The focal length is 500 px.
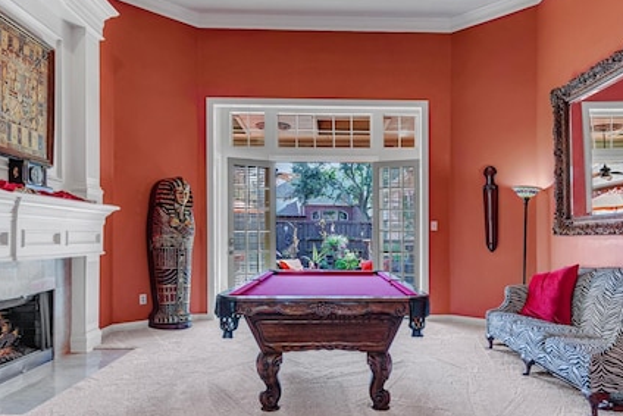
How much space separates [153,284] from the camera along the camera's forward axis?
574 centimetres

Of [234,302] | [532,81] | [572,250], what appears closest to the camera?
[234,302]

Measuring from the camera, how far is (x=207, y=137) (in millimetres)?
6415

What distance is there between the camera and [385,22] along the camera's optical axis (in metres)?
6.41

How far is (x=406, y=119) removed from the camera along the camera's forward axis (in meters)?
6.66

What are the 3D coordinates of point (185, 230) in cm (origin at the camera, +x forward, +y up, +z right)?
(573, -26, -142)

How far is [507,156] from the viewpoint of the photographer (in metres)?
5.82

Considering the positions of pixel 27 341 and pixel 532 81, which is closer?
pixel 27 341

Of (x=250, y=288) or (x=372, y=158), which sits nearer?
(x=250, y=288)

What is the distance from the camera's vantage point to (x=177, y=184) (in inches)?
227

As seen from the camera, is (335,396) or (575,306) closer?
(335,396)

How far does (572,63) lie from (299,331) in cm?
393

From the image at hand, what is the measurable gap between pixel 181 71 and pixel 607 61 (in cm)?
461

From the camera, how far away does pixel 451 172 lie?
6.27 m

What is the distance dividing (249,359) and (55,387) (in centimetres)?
145

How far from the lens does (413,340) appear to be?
16.2ft

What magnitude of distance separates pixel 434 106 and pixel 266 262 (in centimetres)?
295

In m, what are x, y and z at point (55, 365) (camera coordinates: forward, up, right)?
(4.22, -1.33, -2.16)

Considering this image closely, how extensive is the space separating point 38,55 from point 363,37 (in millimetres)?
3696

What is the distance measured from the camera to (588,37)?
459cm

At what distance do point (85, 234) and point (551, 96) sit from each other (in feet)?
15.7

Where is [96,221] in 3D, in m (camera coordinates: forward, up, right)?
(4.93, -0.14, -2.07)

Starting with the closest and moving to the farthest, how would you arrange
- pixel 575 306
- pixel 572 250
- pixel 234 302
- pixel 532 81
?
1. pixel 234 302
2. pixel 575 306
3. pixel 572 250
4. pixel 532 81
